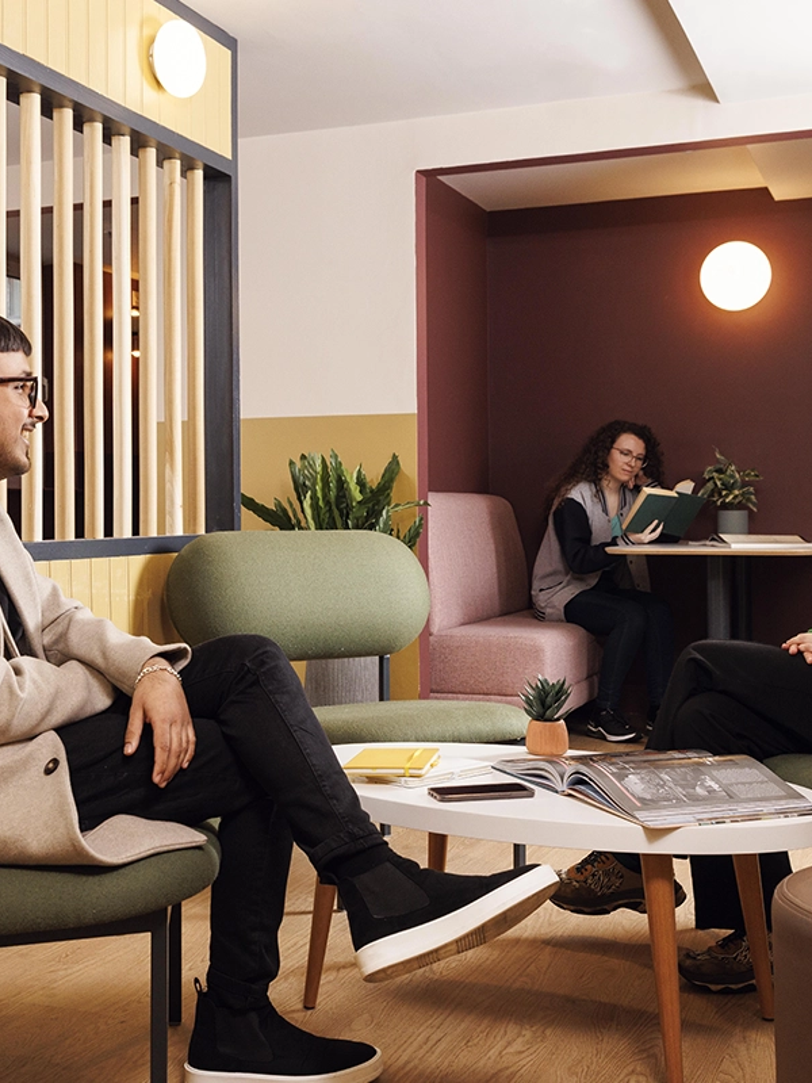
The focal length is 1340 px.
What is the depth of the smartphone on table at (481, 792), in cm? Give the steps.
Opposite edges: (429, 794), (533, 789)
Physical size ≈ 17.3 cm
Size in pixels = √((533 - 429)² + (794 - 789)²) = 104 px
Distance = focal length × physical size / size in pixels = 1340 × 17.3 / 104 = 222.9 cm
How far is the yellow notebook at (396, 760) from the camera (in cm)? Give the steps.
Opposite edges: (346, 762), (437, 763)
Physical size ≈ 16.3 cm
Size in pixels = √((437 - 346)² + (763 - 762)²) = 91 px
Distance = focal length × physical size / size in pixels = 1340 × 16.3 / 91 = 240.0 cm
